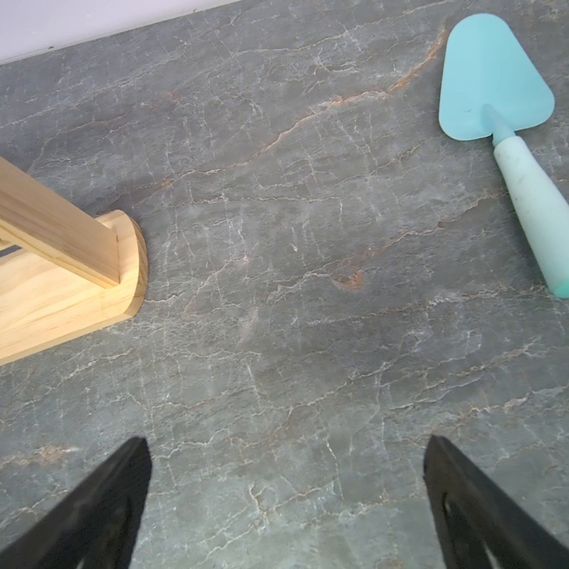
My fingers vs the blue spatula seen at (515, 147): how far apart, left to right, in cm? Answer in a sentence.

Laterally, the blue spatula seen at (515, 147) lies away from the gripper tips by 14.9 cm to the right.

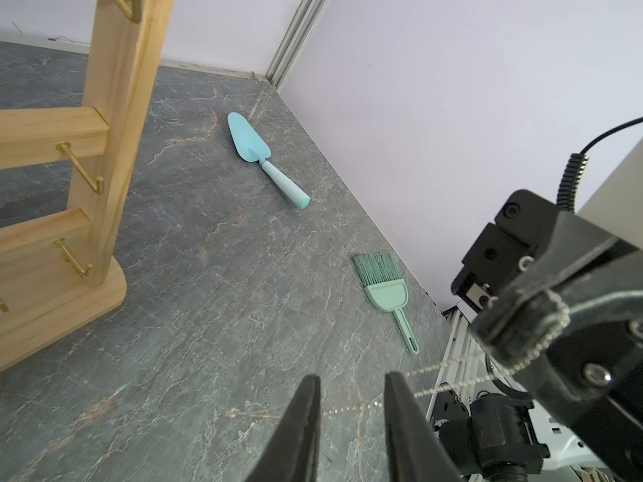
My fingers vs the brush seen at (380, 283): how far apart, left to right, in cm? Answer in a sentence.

Laterally, the brush seen at (380, 283) lies away from the gripper tips by 6.3 cm to the right.

